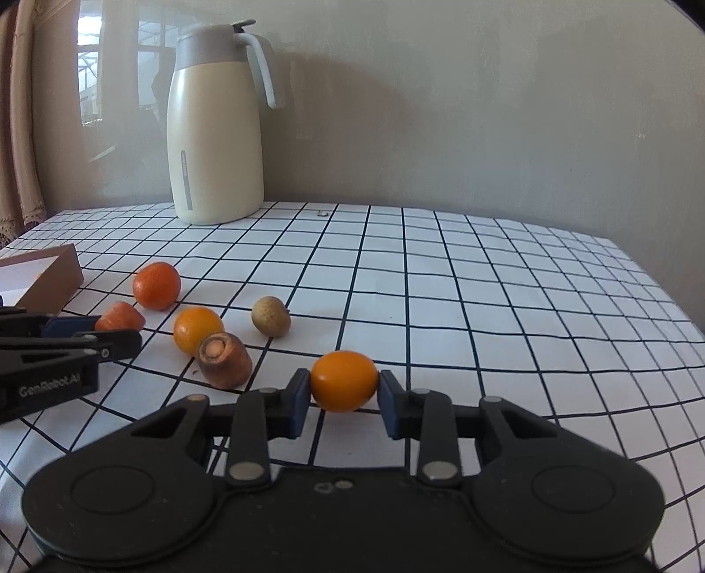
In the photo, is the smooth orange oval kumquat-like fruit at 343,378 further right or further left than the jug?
Right.
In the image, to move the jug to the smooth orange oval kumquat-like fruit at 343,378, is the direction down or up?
Down.
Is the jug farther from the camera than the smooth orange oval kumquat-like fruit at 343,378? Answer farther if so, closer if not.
Farther.
